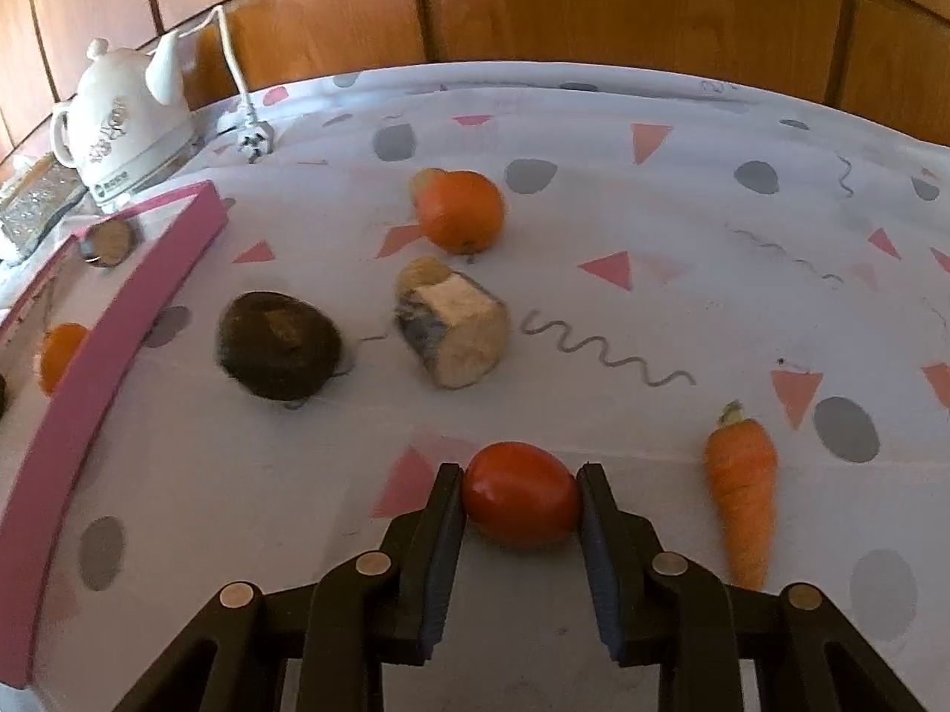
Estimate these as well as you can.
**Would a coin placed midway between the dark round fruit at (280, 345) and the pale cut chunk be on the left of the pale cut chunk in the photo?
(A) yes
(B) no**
(A) yes

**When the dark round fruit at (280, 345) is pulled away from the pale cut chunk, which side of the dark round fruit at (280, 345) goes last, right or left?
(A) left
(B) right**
(B) right

